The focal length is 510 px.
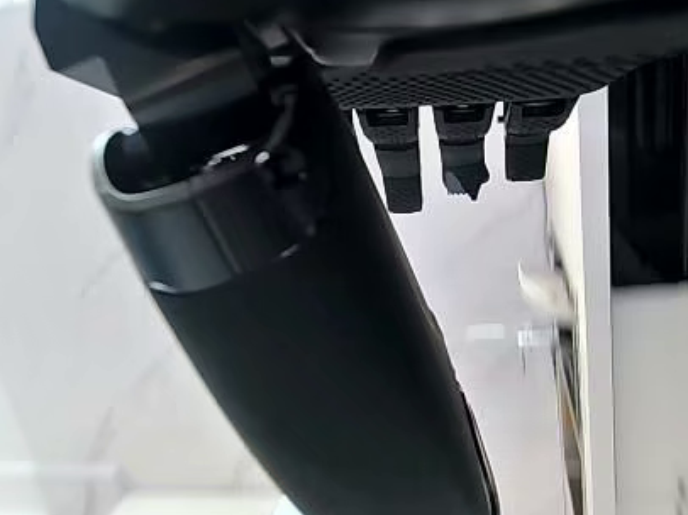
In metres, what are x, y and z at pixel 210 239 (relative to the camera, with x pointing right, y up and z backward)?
(-0.015, 0.002, -0.060)

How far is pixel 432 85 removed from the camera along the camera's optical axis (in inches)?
3.21

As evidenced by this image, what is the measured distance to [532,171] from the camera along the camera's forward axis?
0.163 meters

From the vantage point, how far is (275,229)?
0.198 ft

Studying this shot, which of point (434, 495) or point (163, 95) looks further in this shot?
point (434, 495)

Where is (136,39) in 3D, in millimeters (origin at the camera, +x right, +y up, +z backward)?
(-22, 23, -56)

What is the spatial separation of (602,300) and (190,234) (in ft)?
2.755

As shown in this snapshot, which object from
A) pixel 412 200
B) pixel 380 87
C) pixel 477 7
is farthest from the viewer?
pixel 412 200

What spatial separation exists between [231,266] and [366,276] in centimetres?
1.8

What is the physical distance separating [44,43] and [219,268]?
0.098 ft

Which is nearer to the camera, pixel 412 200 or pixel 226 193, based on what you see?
pixel 226 193

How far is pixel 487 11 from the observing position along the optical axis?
5.0cm

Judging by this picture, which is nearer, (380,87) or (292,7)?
(292,7)

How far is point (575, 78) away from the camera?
0.225 feet

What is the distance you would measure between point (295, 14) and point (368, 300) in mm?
36

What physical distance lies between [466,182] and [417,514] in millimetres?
120

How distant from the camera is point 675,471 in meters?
0.878

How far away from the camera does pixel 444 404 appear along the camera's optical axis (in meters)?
0.081

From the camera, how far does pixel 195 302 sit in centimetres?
6.5

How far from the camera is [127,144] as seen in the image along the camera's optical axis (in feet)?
0.205

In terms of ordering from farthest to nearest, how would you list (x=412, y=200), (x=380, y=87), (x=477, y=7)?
(x=412, y=200) > (x=380, y=87) > (x=477, y=7)

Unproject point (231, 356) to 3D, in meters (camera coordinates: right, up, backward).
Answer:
(-0.014, -0.013, -0.069)

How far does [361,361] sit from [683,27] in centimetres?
5.5
